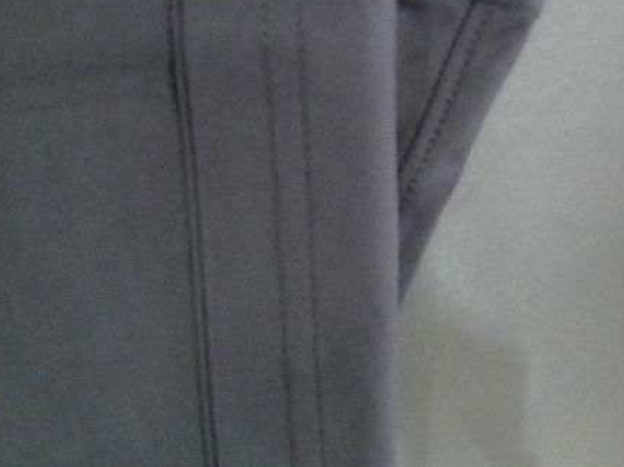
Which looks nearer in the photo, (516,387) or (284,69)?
(284,69)

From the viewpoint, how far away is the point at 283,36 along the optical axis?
0.123 meters

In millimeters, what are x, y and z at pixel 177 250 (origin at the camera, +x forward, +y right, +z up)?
(131, -26, -3)

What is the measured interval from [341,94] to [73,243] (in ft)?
0.196

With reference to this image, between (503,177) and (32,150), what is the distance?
0.312 feet

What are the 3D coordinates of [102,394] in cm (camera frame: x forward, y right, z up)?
(13.6, -4.2, -3.2)

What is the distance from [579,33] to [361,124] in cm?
5.4

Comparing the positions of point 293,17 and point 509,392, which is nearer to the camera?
point 293,17

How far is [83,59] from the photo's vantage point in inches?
4.98

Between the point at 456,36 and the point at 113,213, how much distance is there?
7.7 cm

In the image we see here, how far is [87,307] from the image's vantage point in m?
0.134

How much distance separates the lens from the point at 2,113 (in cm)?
12.9

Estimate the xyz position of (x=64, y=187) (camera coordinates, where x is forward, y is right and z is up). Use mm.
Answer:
(130, -48, 9)

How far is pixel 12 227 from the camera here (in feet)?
0.432

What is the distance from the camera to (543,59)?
13.6cm

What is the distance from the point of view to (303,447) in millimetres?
136

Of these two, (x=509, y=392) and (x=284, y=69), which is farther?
(x=509, y=392)

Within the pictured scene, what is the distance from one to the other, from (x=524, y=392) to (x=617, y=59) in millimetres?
77

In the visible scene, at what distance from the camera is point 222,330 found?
133 mm

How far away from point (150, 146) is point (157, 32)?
0.022m

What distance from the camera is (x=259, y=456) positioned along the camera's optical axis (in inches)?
5.39
